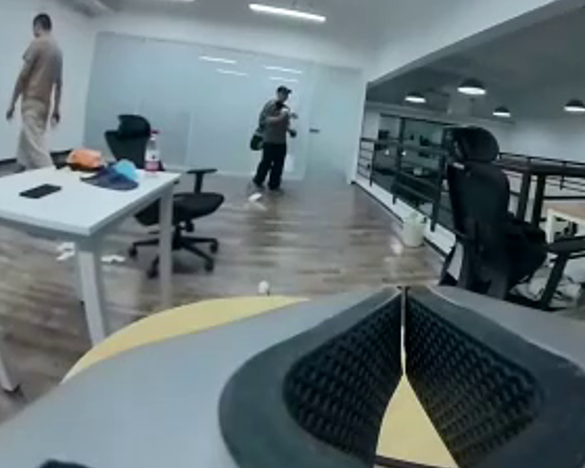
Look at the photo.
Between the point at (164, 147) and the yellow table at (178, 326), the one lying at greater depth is the point at (164, 147).
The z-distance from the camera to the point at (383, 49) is 4.7 m.
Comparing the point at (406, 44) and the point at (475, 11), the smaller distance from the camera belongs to the point at (475, 11).
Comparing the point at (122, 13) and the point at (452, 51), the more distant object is the point at (122, 13).
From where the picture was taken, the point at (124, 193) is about 1.3 m away.
